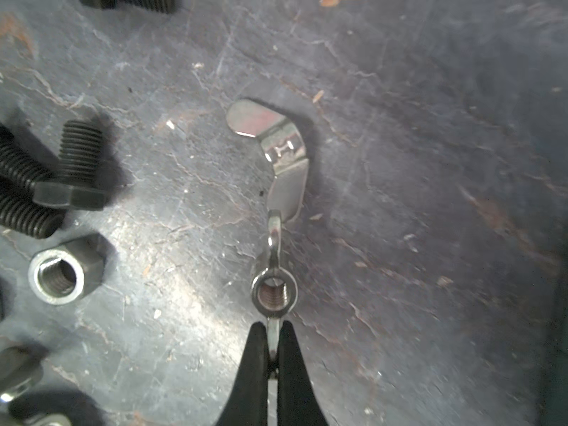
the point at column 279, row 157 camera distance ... 0.11 meters
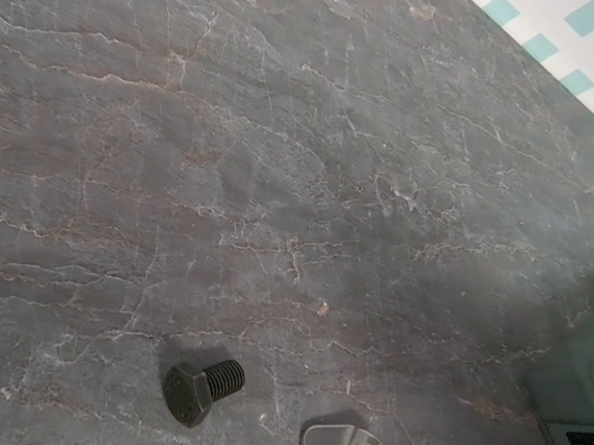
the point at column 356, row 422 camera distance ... 0.27 meters
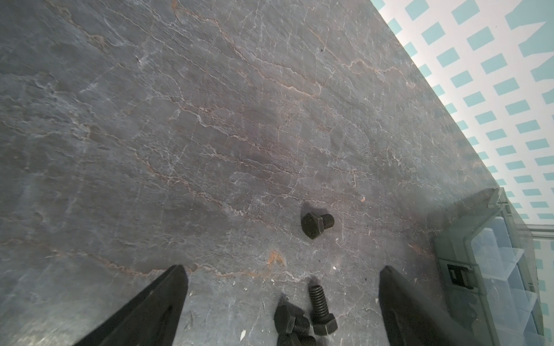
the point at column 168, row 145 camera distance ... 0.16 meters
